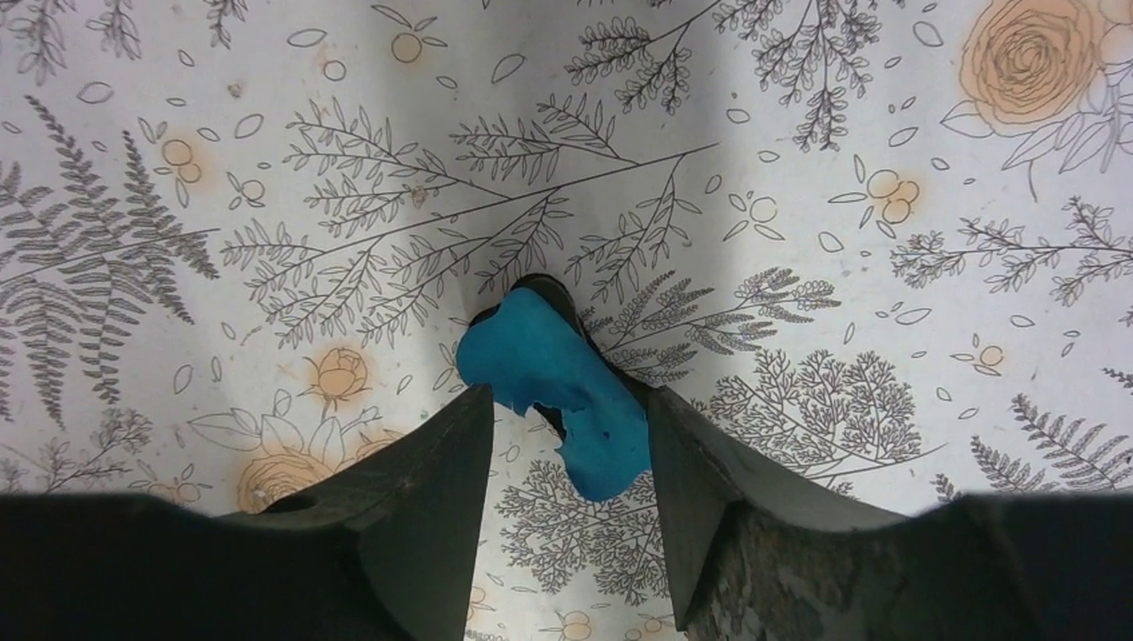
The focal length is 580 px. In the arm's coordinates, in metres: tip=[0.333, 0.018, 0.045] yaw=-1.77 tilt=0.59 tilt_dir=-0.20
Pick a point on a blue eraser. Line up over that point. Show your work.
Blue eraser: at (525, 354)
Going straight down, the gripper lands at: (569, 375)
Gap right in the picture ≈ -0.012 m
Gap up in the picture ≈ 0.006 m
Picture right, in the arm's axes = (cos(yaw), sin(yaw)) = (cos(-1.77), sin(-1.77)) = (-0.198, -0.980)
Picture up, in the arm's axes = (-sin(yaw), cos(yaw)) = (0.980, -0.198)
Move = gap right × picture right + gap up × picture up = -0.012 × (-0.198, -0.980) + 0.006 × (0.980, -0.198) = (0.008, 0.011) m
Target = tip + move = (0.333, 0.018) + (0.008, 0.011) = (0.341, 0.029) m
Distance to move = √(0.008² + 0.011²) = 0.014 m
Lined up to begin with (within 0.02 m)? 0.014 < 0.02, so yes
